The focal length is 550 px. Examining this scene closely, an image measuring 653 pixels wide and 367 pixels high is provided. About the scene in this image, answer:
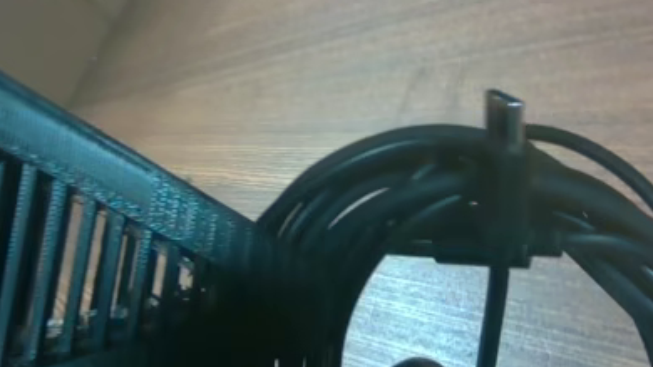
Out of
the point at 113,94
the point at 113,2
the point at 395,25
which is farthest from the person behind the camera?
the point at 113,2

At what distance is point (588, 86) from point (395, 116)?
11.8 centimetres

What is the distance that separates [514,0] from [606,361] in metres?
0.229

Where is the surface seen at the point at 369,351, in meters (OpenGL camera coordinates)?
(0.023, -0.090, -0.291)

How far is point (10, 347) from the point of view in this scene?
0.078m

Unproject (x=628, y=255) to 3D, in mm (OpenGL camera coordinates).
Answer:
(59, -14, -107)

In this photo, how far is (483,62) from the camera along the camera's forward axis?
342 millimetres

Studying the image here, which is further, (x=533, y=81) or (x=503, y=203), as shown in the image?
(x=533, y=81)

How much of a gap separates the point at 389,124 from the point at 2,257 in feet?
1.001

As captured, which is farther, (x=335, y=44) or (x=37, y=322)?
(x=335, y=44)

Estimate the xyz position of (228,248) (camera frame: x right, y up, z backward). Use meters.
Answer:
(-0.017, -0.011, -0.092)

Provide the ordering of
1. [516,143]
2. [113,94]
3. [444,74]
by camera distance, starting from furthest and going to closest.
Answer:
[113,94], [444,74], [516,143]

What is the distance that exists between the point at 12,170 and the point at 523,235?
0.087 meters

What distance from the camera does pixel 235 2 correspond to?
0.606 metres

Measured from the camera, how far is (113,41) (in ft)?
2.651

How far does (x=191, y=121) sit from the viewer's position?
0.535m

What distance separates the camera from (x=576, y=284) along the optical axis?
24.5cm

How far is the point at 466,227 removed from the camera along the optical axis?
10.6cm

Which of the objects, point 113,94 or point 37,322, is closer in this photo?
point 37,322

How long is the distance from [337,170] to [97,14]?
83.4 centimetres

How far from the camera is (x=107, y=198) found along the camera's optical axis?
84mm

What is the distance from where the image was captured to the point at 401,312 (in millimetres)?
292

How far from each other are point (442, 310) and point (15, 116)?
0.237m
